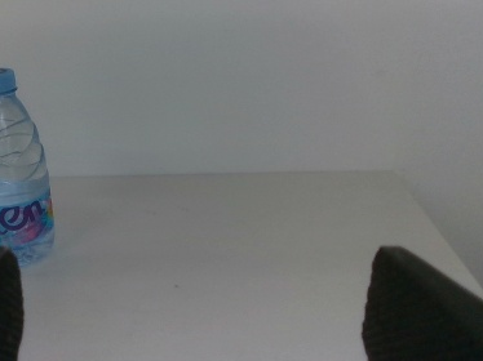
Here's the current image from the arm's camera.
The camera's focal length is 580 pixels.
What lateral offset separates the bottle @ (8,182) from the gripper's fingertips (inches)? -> left by 5 in
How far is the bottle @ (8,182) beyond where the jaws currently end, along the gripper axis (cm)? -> 32 cm
